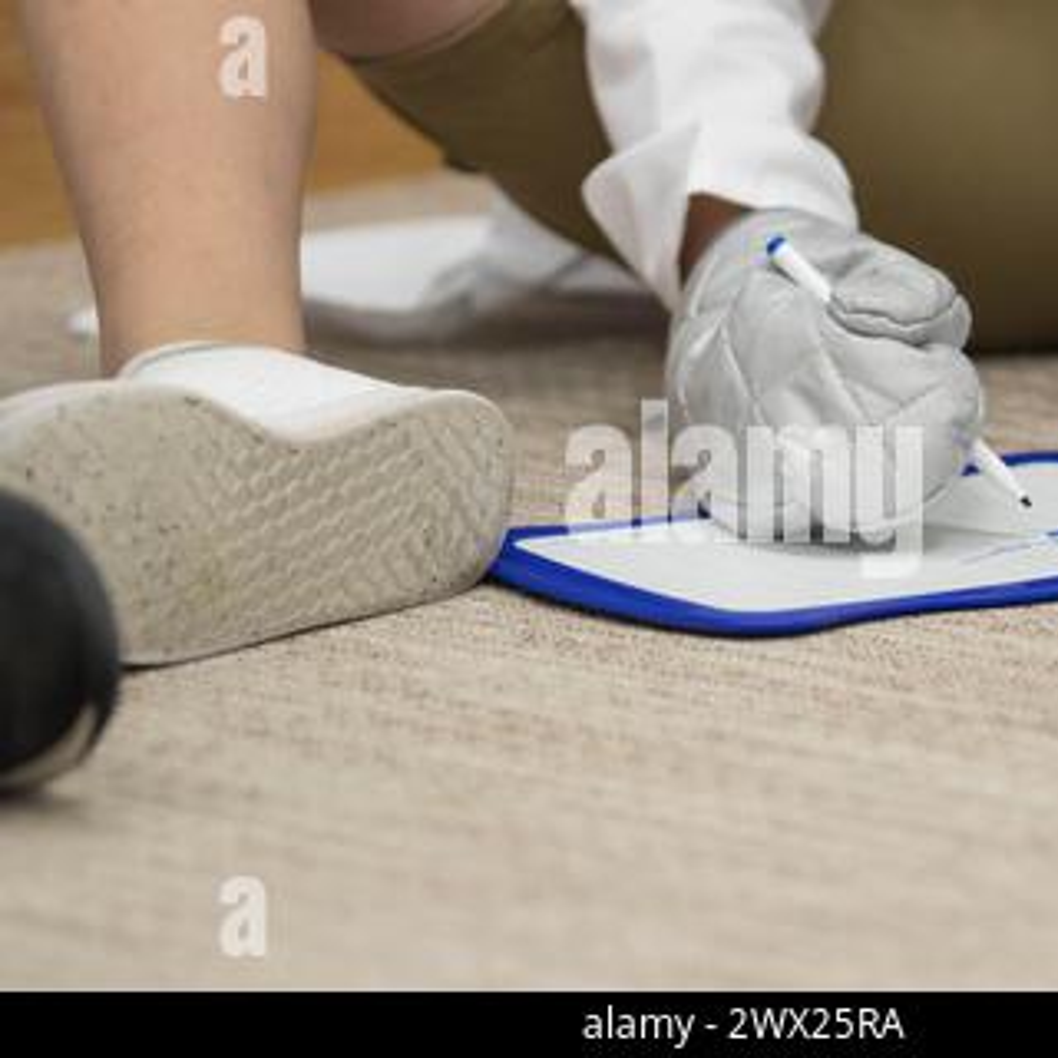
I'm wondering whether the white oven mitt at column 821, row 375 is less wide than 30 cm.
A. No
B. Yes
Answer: B. Yes
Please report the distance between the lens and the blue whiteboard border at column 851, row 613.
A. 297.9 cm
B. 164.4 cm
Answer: B. 164.4 cm
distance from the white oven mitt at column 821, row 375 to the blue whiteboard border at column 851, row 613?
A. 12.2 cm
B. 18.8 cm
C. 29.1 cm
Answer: A. 12.2 cm
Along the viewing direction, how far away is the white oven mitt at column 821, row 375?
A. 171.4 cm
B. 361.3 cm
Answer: A. 171.4 cm
